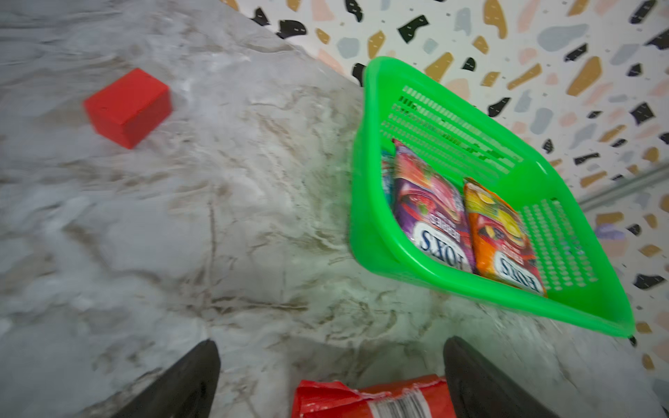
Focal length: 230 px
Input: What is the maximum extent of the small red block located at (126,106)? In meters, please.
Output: Maybe 0.062 m.
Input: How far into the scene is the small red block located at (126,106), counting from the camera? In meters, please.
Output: 0.181 m.
